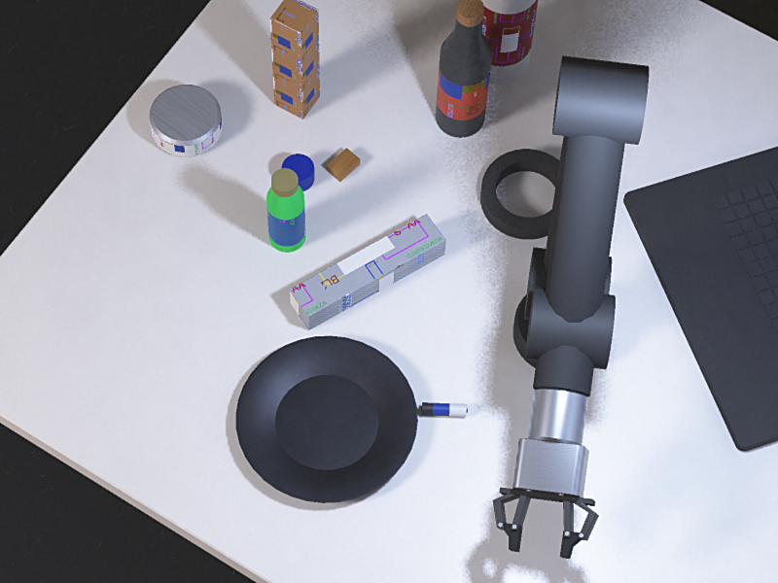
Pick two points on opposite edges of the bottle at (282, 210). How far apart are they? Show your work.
Physical size ≈ 4.2 cm
Edges: (267, 210), (304, 210)
Apparent size = 304 − 267 = 37 px
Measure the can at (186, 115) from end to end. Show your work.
Physical size ≈ 8.8 cm
Edges: (186, 85), (186, 156)
Apparent size = 156 − 85 = 71 px
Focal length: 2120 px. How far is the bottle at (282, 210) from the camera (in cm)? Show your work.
Depth = focal length × physical size / apparent size = 2120 × 4.2 / 37 = 240.6 cm
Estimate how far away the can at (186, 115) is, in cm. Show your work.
Depth = focal length × physical size / apparent size = 2120 × 8.8 / 71 = 262.8 cm
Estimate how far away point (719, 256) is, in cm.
246.1
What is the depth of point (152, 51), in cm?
368.4
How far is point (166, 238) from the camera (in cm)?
247.0
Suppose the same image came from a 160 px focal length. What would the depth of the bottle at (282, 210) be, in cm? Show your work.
Depth = focal length × physical size / apparent size = 160 × 4.2 / 37 = 18.2 cm
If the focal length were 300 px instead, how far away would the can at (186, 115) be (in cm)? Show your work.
Depth = focal length × physical size / apparent size = 300 × 8.8 / 71 = 37.2 cm
